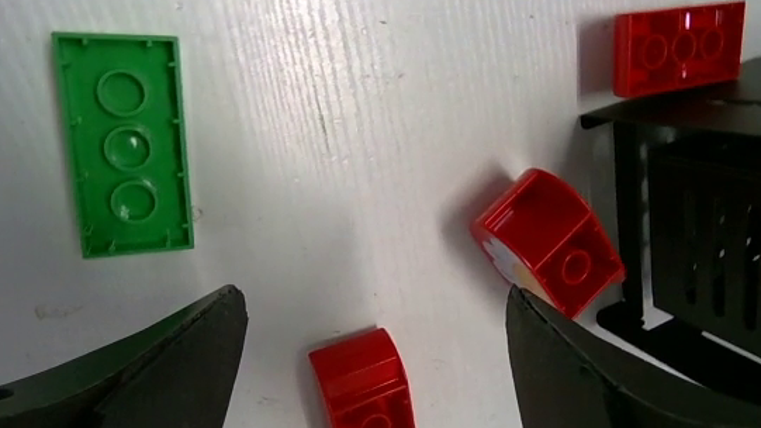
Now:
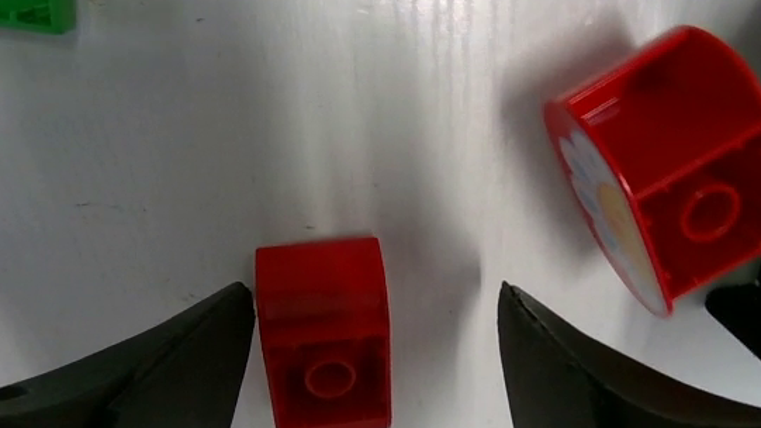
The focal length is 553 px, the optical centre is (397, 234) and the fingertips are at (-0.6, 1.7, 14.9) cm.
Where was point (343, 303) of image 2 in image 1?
[374, 373]
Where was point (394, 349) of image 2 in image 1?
[413, 397]
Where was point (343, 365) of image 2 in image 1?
[382, 417]
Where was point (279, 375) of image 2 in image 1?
out of view
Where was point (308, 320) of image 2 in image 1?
[356, 390]
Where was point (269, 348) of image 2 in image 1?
[334, 417]
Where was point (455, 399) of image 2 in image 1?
out of view
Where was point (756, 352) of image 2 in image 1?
[633, 344]
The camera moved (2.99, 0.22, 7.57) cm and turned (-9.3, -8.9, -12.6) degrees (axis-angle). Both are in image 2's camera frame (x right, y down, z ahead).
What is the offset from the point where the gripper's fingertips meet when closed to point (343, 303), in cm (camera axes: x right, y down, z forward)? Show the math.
In image 1: (374, 373)
Lens distortion: small
Without the rotation = (374, 373) rotated by (9.3, 8.9, 12.6) degrees = (440, 282)
Parallax in x = 440 - 343 = 97 px
Pixels from centre = 440 - 397 = 43 px
Depth = (focal length × move right - pixels from centre × move ahead) / parallax = (553 × 2.99 - 43 × 7.57) / 97 = (1653.47 - 325.51) / 97 = 1327.96 / 97 = 13.7 cm
Right of the camera = (x - centre x) × depth / focal length = (343 - 397) × 13.7 / 553 = -1.3 cm
Down from the camera = (y - centre y) × depth / focal length = (303 - 234) × 13.7 / 553 = 1.7 cm
Offset = (right, down, depth) - fingertips = (-1.3, 1.7, 13.7) - (-0.6, 1.7, 14.9) = (-0.7, 0.0, -1.2) cm
Would closing now pinch that exact spot? maybe
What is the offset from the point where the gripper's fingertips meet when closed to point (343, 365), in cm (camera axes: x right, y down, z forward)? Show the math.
In image 1: (382, 417)
Lens distortion: small
Without the rotation = (382, 417) rotated by (9.3, 8.9, 12.6) degrees = (438, 325)
Parallax in x = 438 - 343 = 95 px
Pixels from centre = 438 - 397 = 41 px
Depth = (focal length × move right - pixels from centre × move ahead) / parallax = (553 × 2.99 - 41 × 7.57) / 95 = (1653.47 - 310.37) / 95 = 1343.1 / 95 = 14.1 cm
Right of the camera = (x - centre x) × depth / focal length = (343 - 397) × 14.1 / 553 = -1.4 cm
Down from the camera = (y - centre y) × depth / focal length = (365 - 234) × 14.1 / 553 = 3.3 cm
Offset = (right, down, depth) - fingertips = (-1.4, 3.3, 14.1) - (-0.6, 1.7, 14.9) = (-0.8, 1.6, -0.8) cm
Would closing now pinch that exact spot? yes
